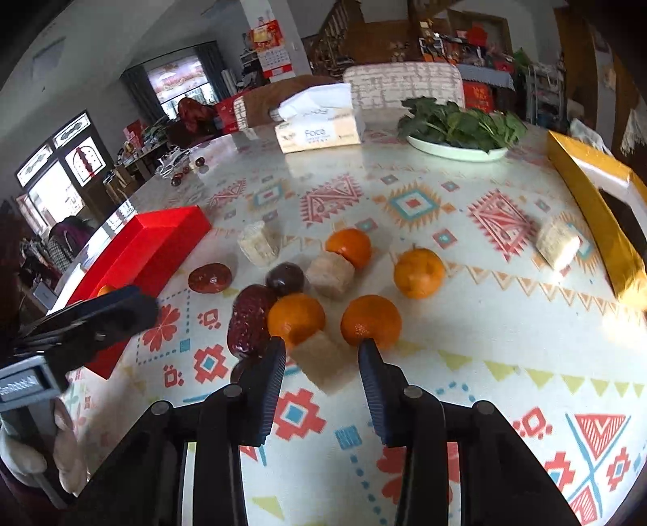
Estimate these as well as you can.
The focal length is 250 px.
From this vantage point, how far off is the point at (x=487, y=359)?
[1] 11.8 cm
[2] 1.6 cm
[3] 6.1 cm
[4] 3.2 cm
1
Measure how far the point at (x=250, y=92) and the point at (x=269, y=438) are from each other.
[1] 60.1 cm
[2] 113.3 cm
2
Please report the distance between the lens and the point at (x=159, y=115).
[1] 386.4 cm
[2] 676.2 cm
1
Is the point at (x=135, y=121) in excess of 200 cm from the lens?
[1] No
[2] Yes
2
